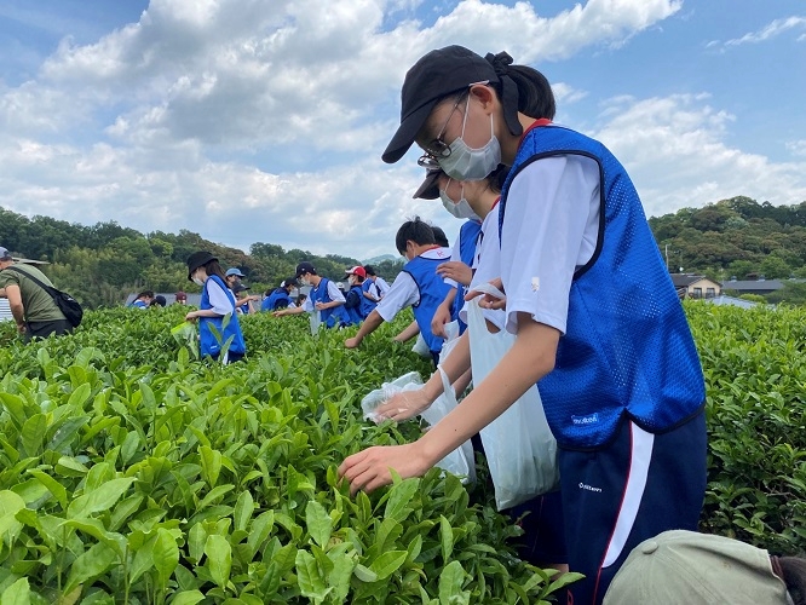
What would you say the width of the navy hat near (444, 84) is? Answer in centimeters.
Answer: about 19.1 cm
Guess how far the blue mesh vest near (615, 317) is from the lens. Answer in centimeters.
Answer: about 118.5 cm
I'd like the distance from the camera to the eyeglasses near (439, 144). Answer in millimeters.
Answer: about 1363 mm
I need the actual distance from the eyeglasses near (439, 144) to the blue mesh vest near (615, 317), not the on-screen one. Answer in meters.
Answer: about 0.431 m
